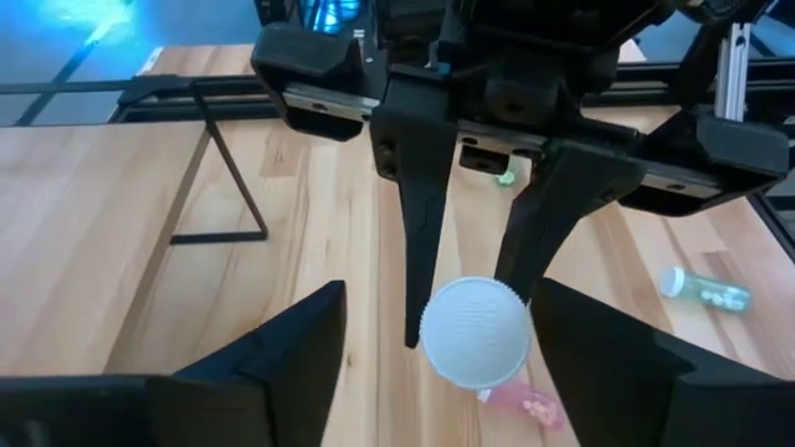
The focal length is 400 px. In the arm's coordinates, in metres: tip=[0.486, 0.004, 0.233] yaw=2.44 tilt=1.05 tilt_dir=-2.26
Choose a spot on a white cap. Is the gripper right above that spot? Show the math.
White cap: pixel (476, 316)
Where the gripper would land: below the picture
Gap right in the picture ≈ 0.008 m
Gap up in the picture ≈ -0.010 m (measured in the arm's xy plane; from this camera angle, the point appears above the landing spot)
Picture right, in the arm's axes = (cos(yaw), sin(yaw)) = (cos(2.44), sin(2.44)) = (-0.764, 0.645)
Picture up, in the arm's axes = (-sin(yaw), cos(yaw)) = (-0.645, -0.764)
Move = gap right × picture right + gap up × picture up = 0.008 × (-0.764, 0.645) + (-0.010) × (-0.645, -0.764) = (0.000, 0.013) m
New position = tip + move = (0.486, 0.004) + (0.000, 0.013) = (0.486, 0.017) m
Distance to move = √(0.000² + 0.013²) = 0.013 m
Lined up (within 0.02 m)? 0.013 < 0.02, so yes
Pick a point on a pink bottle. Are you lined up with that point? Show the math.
Pink bottle: pixel (514, 396)
Where the gripper would land: below the picture
Gap right in the picture ≈ 0.073 m
Gap up in the picture ≈ 0.046 m
Picture right, in the arm's axes = (cos(yaw), sin(yaw)) = (cos(2.44), sin(2.44)) = (-0.764, 0.645)
Picture up, in the arm's axes = (-sin(yaw), cos(yaw)) = (-0.645, -0.764)
Move = gap right × picture right + gap up × picture up = 0.073 × (-0.764, 0.645) + 0.046 × (-0.645, -0.764) = (-0.085, 0.012) m
New position = tip + move = (0.486, 0.004) + (-0.085, 0.012) = (0.401, 0.016) m
Distance to move = √((-0.085)² + 0.012²) = 0.086 m
Lined up (within 0.02 m)? 0.086 ≥ 0.02, so no
